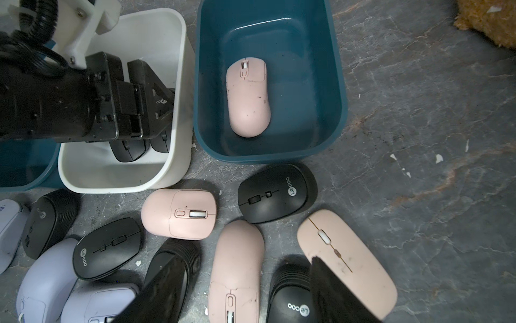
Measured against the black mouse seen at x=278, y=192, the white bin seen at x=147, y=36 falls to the left in the image.
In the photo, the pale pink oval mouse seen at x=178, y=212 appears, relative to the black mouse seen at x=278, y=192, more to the left.
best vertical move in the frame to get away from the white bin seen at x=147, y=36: down
